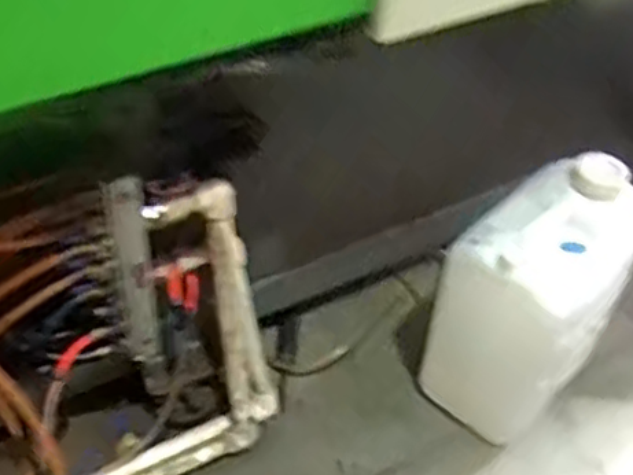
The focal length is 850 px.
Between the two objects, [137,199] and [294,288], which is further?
[294,288]

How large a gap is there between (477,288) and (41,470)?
0.745 meters

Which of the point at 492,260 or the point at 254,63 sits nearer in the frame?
the point at 254,63

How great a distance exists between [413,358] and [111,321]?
2.091 ft

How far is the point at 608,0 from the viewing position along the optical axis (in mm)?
1595

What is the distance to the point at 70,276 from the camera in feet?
3.789

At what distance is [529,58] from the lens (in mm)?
1644

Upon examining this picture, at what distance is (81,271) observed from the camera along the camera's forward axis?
1152 mm

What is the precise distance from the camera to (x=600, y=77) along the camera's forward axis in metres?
1.660

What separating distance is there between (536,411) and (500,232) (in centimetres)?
38.0

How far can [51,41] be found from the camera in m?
0.933

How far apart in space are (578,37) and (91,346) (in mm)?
1060

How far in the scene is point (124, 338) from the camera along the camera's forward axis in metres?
1.294

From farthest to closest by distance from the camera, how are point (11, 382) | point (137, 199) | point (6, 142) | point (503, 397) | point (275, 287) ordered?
point (275, 287)
point (503, 397)
point (11, 382)
point (137, 199)
point (6, 142)

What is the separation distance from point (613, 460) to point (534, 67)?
0.741 meters

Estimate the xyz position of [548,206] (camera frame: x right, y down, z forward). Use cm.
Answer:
(35.4, -4.7, 130.5)

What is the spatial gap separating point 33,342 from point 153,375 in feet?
0.933

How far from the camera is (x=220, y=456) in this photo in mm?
1455

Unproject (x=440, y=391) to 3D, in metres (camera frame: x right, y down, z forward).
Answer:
(0.207, 0.258, 1.430)

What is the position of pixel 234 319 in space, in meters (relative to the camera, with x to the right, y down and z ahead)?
(-0.130, 0.129, 1.350)

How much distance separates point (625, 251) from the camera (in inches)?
55.13

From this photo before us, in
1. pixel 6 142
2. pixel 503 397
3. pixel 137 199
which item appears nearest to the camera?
pixel 6 142

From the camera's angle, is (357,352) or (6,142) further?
(357,352)
